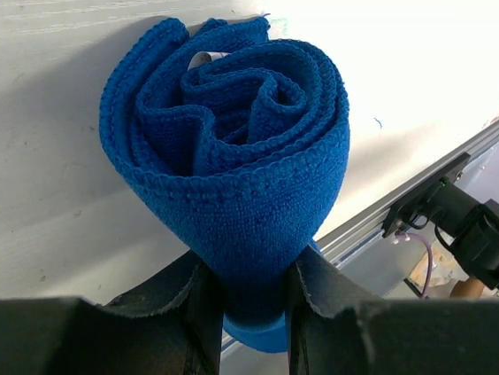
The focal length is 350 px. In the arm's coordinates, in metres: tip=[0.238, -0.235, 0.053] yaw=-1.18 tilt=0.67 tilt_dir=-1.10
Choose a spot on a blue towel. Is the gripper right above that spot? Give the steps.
Blue towel: at (177, 121)
Going straight down, the gripper lands at: (205, 165)
Offset right in the image ~ -0.025 m
Offset up in the image ~ 0.066 m
Image right, in the arm's axes = (cos(yaw), sin(yaw)) = (cos(-1.18), sin(-1.18)) = (0.381, -0.925)
Image up, in the arm's axes = (-sin(yaw), cos(yaw)) = (0.925, 0.381)
Move = offset right * image right + offset up * image up = -0.025 * (0.381, -0.925) + 0.066 * (0.925, 0.381) = (0.052, 0.048) m
New position = tip + move = (0.238, -0.235) + (0.052, 0.048) = (0.290, -0.187) m
Distance to move = sqrt(0.052**2 + 0.048**2) = 0.071 m
Lined up (within 0.02 m)? 0.071 >= 0.02, so no
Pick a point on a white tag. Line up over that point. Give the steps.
White tag: at (203, 58)
Going straight down, the gripper lands at: (205, 165)
Offset right in the image ~ -0.001 m
Offset up in the image ~ 0.065 m
Image right, in the arm's axes = (cos(yaw), sin(yaw)) = (cos(-1.18), sin(-1.18)) = (0.381, -0.925)
Image up, in the arm's axes = (-sin(yaw), cos(yaw)) = (0.925, 0.381)
Move = offset right * image right + offset up * image up = -0.001 * (0.381, -0.925) + 0.065 * (0.925, 0.381) = (0.060, 0.026) m
New position = tip + move = (0.238, -0.235) + (0.060, 0.026) = (0.298, -0.209) m
Distance to move = sqrt(0.060**2 + 0.026**2) = 0.065 m
Lined up before the move (within 0.02 m)? 0.065 >= 0.02, so no
